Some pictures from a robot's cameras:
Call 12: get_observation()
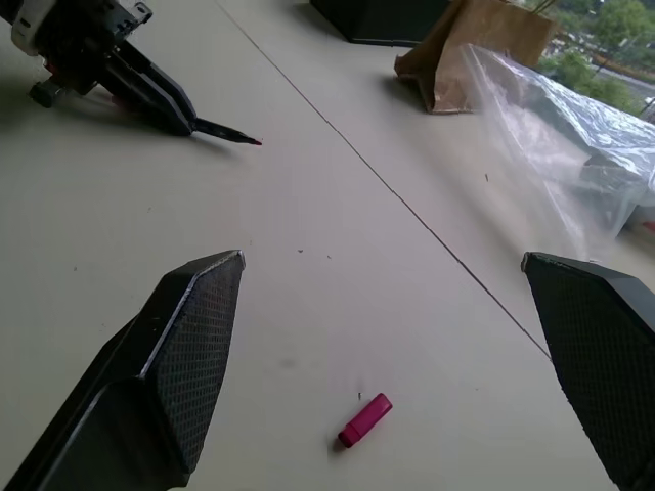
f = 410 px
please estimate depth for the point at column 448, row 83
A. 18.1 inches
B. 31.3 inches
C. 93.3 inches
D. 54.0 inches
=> A. 18.1 inches
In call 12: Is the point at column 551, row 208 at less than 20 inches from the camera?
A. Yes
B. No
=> A. Yes
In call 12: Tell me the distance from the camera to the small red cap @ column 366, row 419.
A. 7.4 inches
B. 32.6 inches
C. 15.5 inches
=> A. 7.4 inches
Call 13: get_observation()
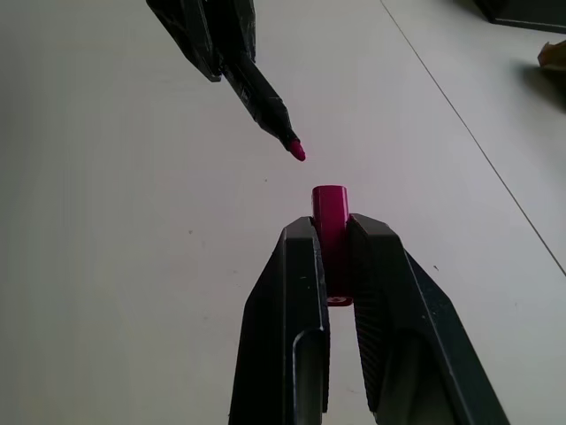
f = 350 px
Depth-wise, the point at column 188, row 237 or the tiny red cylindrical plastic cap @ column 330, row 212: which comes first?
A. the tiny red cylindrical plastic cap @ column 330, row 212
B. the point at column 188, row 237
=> A. the tiny red cylindrical plastic cap @ column 330, row 212
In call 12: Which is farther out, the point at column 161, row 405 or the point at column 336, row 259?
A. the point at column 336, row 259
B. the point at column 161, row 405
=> A. the point at column 336, row 259
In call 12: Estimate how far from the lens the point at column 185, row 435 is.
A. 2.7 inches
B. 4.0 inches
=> A. 2.7 inches
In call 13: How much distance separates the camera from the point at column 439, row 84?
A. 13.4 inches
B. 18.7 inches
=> A. 13.4 inches
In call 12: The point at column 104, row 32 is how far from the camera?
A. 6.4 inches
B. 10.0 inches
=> B. 10.0 inches
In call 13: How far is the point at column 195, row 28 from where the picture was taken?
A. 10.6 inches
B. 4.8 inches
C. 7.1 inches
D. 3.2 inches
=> B. 4.8 inches
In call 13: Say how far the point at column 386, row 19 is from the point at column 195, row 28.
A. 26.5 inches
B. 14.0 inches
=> B. 14.0 inches
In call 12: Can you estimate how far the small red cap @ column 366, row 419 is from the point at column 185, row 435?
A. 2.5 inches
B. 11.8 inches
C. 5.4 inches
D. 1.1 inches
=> C. 5.4 inches
